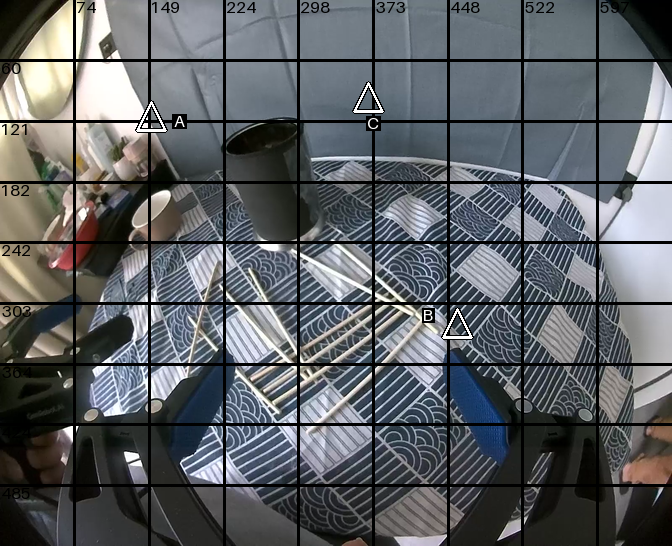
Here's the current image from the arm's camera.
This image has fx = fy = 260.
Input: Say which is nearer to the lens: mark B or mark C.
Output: mark B
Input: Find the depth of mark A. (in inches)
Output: 16.0 inches
